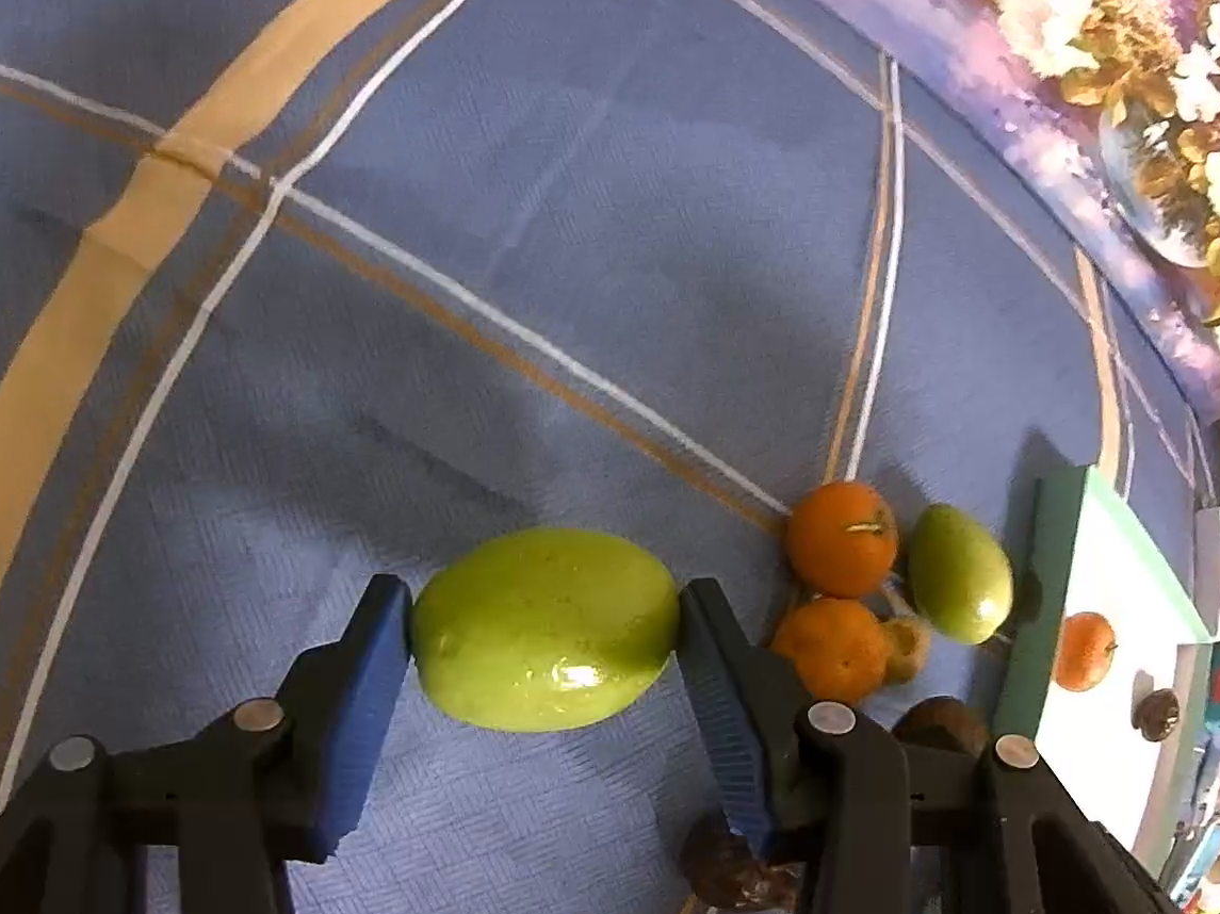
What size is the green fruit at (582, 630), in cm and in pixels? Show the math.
True size ≈ 4.6 cm
Edge pixels: (412, 630), (676, 630)
Size in the image = 676 - 412 = 264 px
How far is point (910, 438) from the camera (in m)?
0.215
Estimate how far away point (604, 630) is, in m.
0.103
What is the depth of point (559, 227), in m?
0.188
